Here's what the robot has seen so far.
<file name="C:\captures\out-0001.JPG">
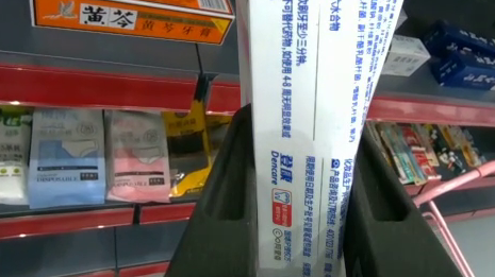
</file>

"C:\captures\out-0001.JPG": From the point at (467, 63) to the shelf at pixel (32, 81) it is 62 cm.
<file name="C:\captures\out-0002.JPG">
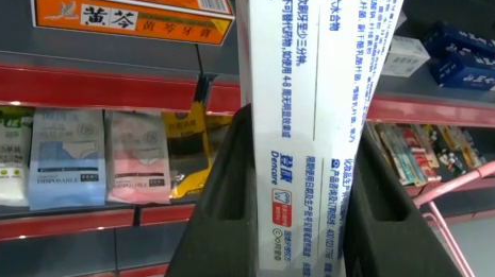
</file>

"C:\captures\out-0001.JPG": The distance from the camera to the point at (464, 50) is 63 cm.
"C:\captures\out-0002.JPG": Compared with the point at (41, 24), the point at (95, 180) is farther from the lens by 32 cm.
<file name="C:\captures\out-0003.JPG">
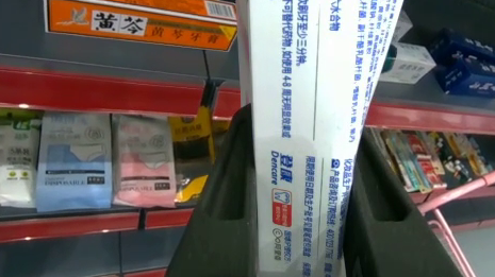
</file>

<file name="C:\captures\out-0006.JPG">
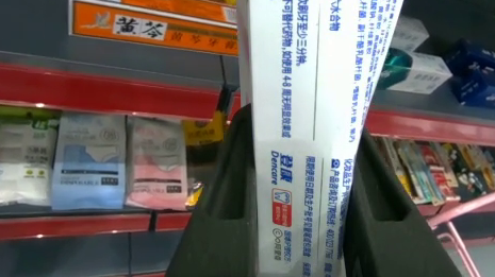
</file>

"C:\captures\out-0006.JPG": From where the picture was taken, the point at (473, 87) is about 57 cm away.
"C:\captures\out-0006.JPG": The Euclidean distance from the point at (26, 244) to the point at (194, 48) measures 84 cm.
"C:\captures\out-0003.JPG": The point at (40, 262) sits 94 cm from the camera.
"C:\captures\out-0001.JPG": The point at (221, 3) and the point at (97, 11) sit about 13 cm from each other.
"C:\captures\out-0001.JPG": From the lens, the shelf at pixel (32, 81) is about 32 cm away.
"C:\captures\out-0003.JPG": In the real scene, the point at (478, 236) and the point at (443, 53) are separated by 150 cm, point to point.
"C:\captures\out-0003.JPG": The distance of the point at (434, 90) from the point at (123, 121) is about 60 cm.
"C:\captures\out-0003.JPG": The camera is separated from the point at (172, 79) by 37 cm.
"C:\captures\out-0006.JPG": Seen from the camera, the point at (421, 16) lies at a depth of 70 cm.
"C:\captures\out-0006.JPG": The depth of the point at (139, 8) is 34 cm.
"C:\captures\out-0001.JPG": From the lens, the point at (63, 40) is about 33 cm away.
